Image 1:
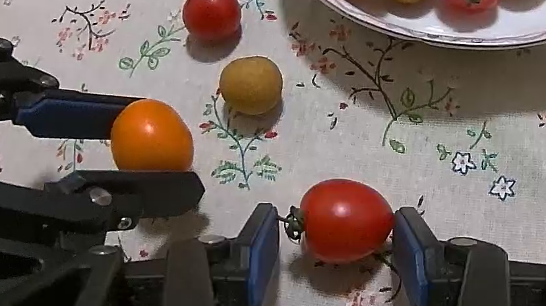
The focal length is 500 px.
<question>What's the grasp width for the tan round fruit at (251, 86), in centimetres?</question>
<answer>2.6 cm</answer>
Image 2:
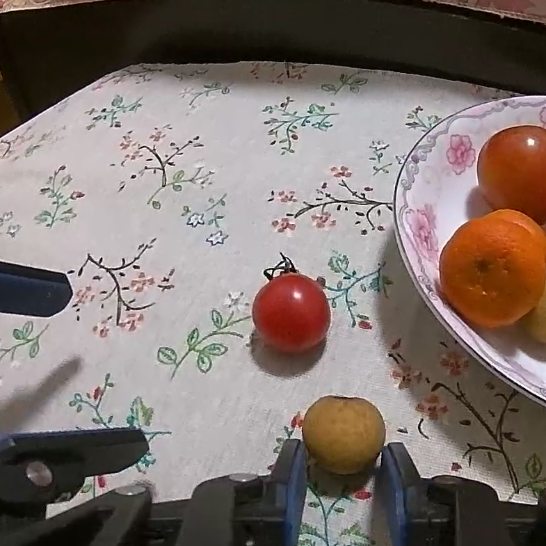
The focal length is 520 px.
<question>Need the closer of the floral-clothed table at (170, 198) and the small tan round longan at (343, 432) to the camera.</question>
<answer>the small tan round longan</answer>
